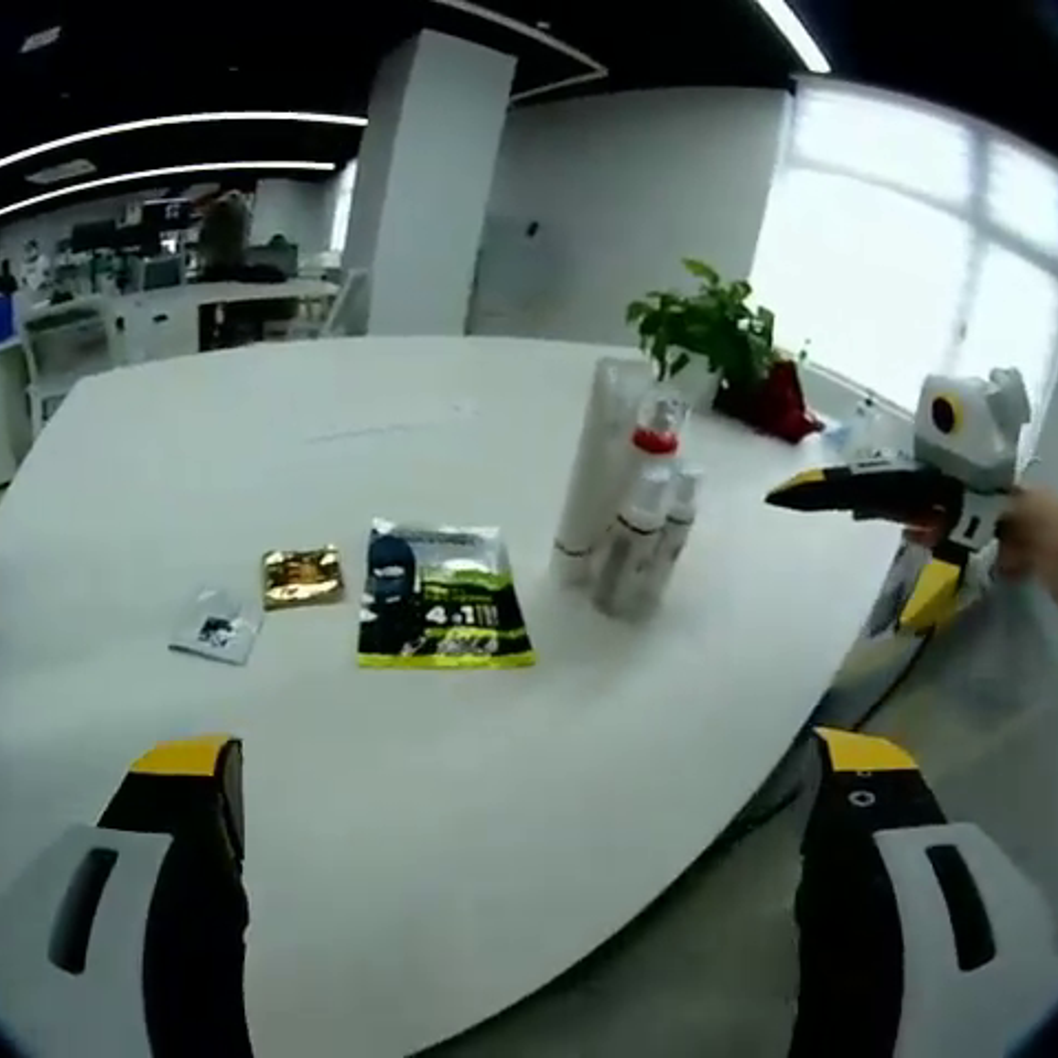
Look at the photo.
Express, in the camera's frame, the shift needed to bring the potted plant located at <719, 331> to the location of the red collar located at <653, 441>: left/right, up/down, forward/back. Left 13.5 in / down 14.7 in / back 22.1 in.
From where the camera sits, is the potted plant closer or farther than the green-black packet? Farther.
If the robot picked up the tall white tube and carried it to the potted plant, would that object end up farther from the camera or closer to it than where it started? Farther.
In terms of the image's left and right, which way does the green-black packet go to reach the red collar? Right.
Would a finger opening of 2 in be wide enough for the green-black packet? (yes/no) No.
